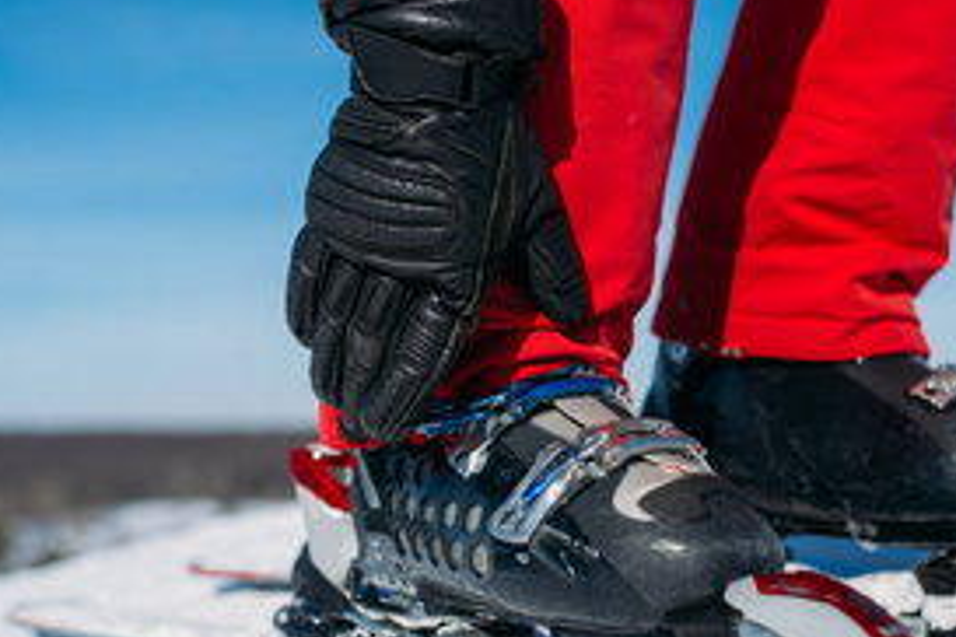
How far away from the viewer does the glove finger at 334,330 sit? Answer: Around 32.2 inches
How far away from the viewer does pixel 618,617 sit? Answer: Around 29.3 inches
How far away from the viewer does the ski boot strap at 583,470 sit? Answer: Around 30.1 inches
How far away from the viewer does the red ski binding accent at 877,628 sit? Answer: Around 25.9 inches
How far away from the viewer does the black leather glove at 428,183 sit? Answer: Around 29.8 inches
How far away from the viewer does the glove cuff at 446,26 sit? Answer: Around 29.3 inches
